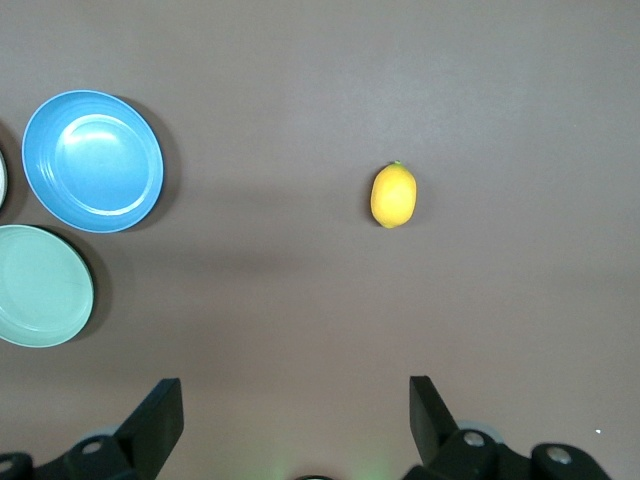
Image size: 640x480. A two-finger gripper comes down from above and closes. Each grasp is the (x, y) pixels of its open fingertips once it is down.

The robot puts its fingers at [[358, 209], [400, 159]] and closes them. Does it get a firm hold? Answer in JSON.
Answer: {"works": false, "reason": "slips"}

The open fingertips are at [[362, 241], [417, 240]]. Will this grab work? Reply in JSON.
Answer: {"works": false, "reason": "misses"}

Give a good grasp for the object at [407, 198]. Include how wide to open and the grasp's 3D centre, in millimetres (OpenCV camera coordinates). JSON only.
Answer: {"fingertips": [[364, 194], [420, 195]], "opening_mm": 79, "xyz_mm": [98, -66, 545]}

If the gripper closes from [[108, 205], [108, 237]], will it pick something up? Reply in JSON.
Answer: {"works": true}

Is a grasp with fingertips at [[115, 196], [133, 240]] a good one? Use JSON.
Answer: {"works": true}

